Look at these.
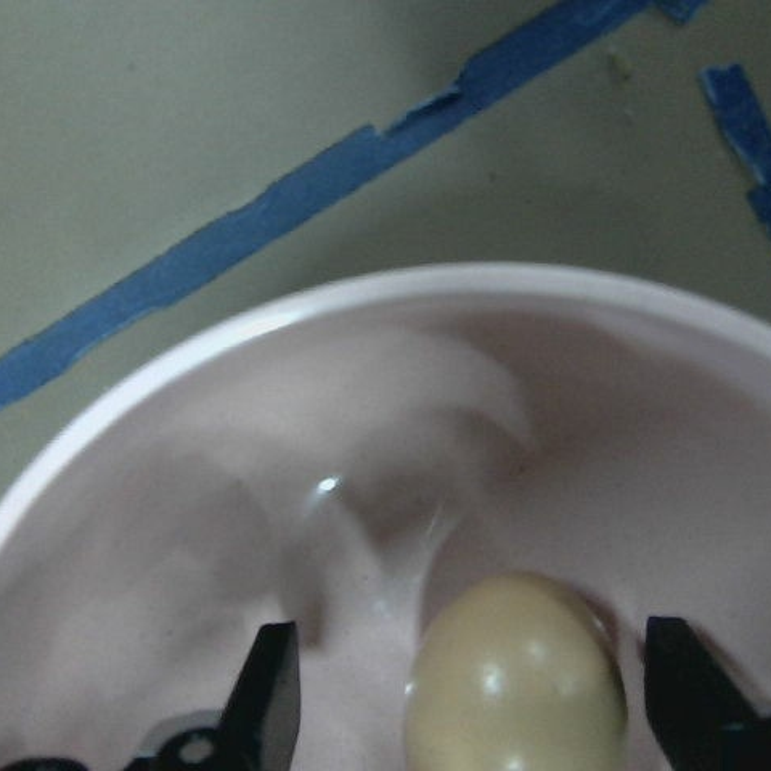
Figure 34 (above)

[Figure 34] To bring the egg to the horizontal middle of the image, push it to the left.
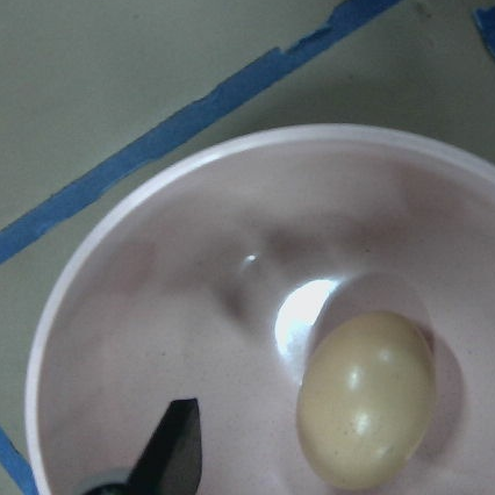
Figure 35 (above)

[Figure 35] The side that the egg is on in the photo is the right.
